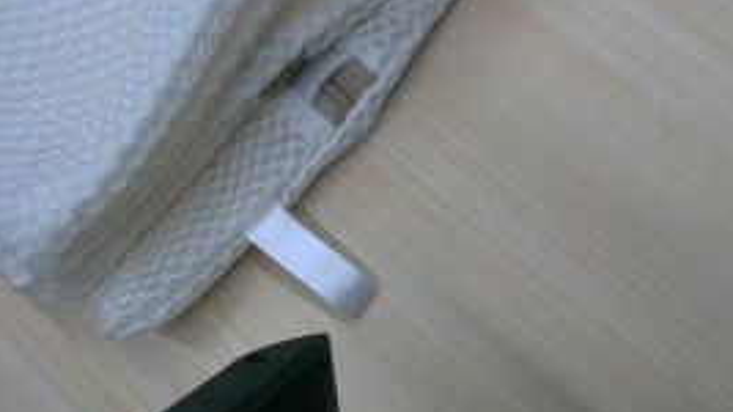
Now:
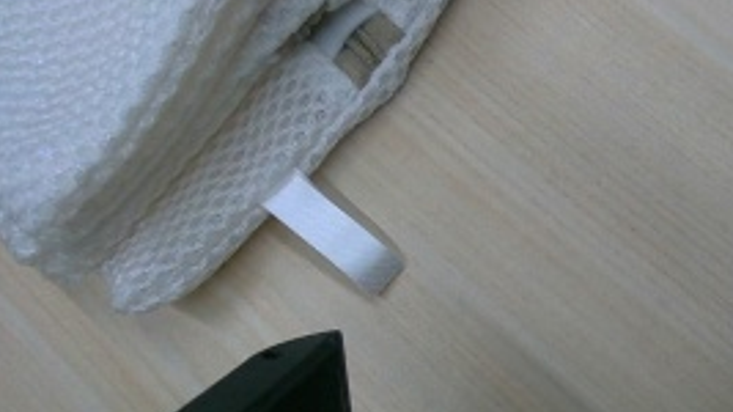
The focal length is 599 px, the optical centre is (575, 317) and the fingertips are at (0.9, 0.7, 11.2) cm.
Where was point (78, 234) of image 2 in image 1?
[69, 265]
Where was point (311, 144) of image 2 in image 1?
[290, 178]
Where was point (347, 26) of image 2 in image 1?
[324, 71]
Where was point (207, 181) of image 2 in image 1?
[192, 214]
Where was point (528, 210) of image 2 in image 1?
[493, 236]
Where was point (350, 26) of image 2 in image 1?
[326, 71]
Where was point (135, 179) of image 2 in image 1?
[125, 213]
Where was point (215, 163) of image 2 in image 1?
[200, 197]
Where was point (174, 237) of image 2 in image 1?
[160, 266]
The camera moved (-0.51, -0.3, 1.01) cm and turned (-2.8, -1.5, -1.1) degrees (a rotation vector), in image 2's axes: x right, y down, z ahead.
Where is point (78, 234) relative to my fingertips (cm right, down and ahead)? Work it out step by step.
In image 1: (69, 265)
Lens distortion: small
Corrected for the turn = (69, 265) rotated by (2.8, 1.5, 1.1) degrees = (94, 227)
Disparity in x = 94 - 78 = 16 px
Pixels from centre = 94 - 575 = -481 px
Depth = (focal length * move right - pixels from centre * move ahead) / disparity = (599 * (-0.51) - (-481) * 1.01) / 16 = (-305.49 - (-485.81)) / 16 = 180.32 / 16 = 11.3 cm
Right of the camera = (x - centre x) * depth / focal length = (78 - 575) * 11.3 / 599 = -9.4 cm
Down from the camera = (y - centre y) * depth / focal length = (234 - 317) * 11.3 / 599 = -1.6 cm
From the fingertips = (right, down, depth) - fingertips = (-9.4, -1.6, 11.3) - (0.9, 0.7, 11.2) = (-10.3, -2.3, 0.1) cm
Between the fingers? no
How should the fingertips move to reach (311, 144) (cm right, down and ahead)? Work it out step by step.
In image 1: (290, 178)
Lens distortion: small
Corrected for the turn = (290, 178) rotated by (2.8, 1.5, 1.1) degrees = (308, 143)
Disparity in x = 308 - 311 = -3 px, too small to triangulate
Estimated depth ~ 13.1 cm
Right of the camera = (x - centre x) * depth / focal length = (311 - 575) * 13.1 / 599 = -5.8 cm
Down from the camera = (y - centre y) * depth / focal length = (144 - 317) * 13.1 / 599 = -3.8 cm
From the fingertips = (right, down, depth) - fingertips = (-5.8, -3.8, 13.1) - (0.9, 0.7, 11.2) = (-6.7, -4.5, 1.9) cm
Between the fingers? no
